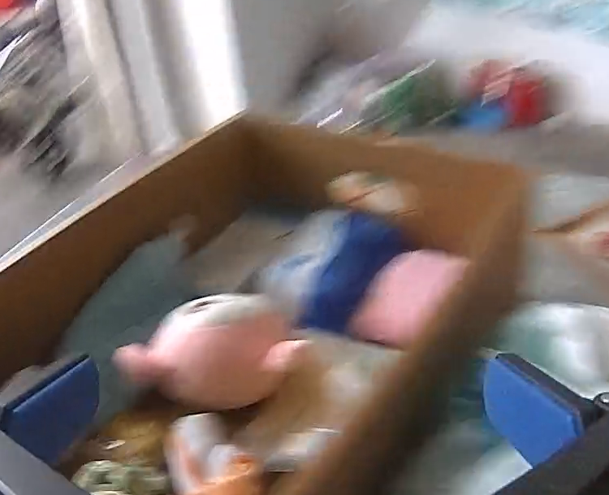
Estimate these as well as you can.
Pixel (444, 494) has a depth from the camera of 25.1 centimeters.
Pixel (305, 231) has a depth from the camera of 50.8 centimeters.
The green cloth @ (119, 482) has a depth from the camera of 29.0 centimeters.
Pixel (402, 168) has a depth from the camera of 48.7 centimeters.
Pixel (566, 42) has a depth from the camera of 157.9 centimeters.
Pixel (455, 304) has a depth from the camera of 31.8 centimeters.
